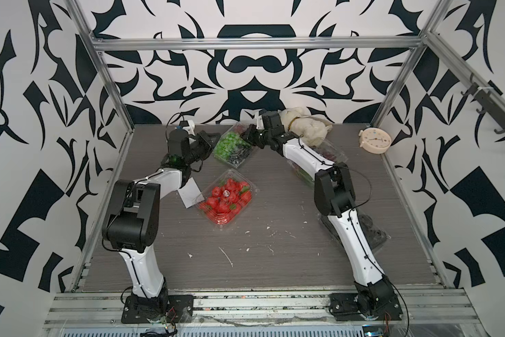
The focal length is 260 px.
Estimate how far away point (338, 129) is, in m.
1.18
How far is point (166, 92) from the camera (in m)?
1.13
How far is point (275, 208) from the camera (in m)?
0.96
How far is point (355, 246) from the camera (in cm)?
67.6
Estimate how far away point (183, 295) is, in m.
0.78
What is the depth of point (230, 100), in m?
1.17
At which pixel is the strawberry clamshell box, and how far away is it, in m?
(232, 194), 0.914 m
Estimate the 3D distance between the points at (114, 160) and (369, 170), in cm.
110.8
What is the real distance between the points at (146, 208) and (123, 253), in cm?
10.7
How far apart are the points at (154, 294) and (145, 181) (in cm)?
28.5
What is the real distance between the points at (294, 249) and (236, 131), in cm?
52.5
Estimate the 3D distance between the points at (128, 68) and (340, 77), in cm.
86.6
